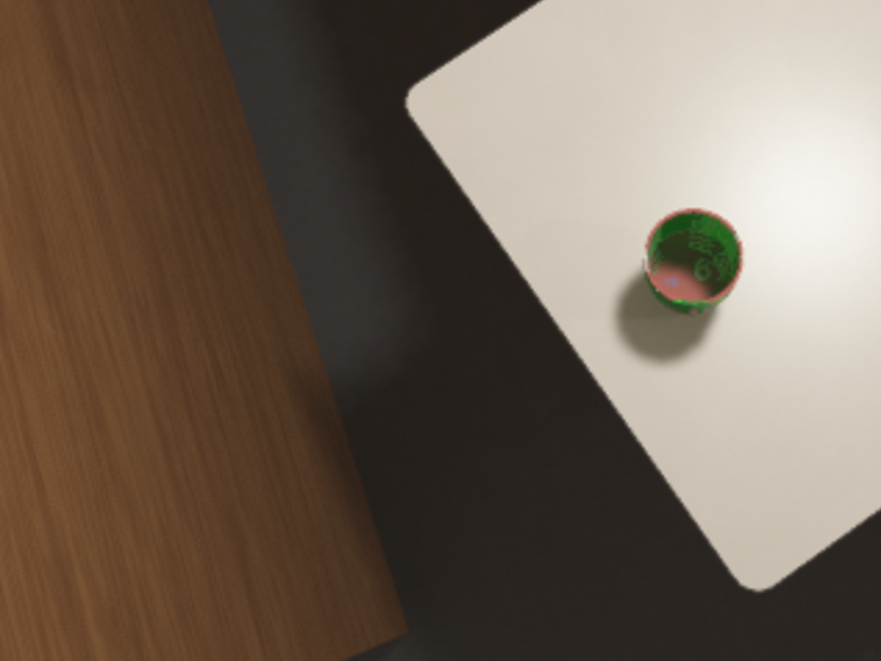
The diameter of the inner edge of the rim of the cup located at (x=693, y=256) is 47 mm.
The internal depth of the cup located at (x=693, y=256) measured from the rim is 59 mm.
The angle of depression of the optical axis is 77 degrees.
